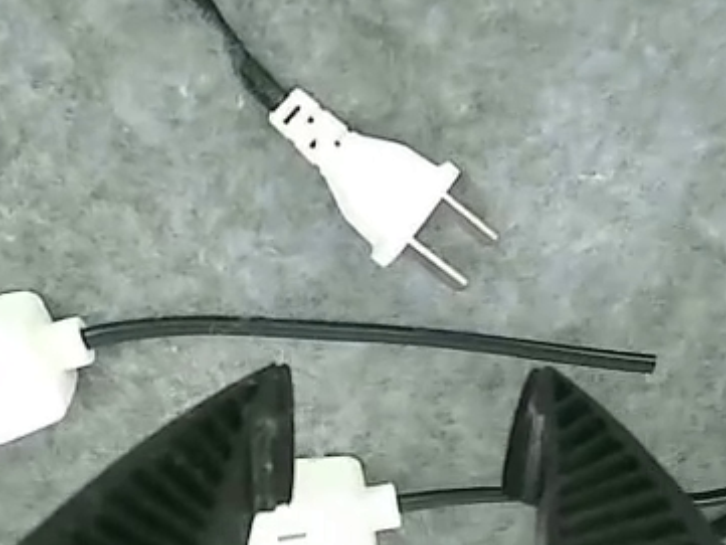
The camera sees pixel (95, 391) at a depth of 220 mm.
A straight line from pixel (214, 171) to pixel (55, 276) would be 45 mm long.
The Euclidean distance from pixel (642, 244) to pixel (425, 477) measures 80 mm.
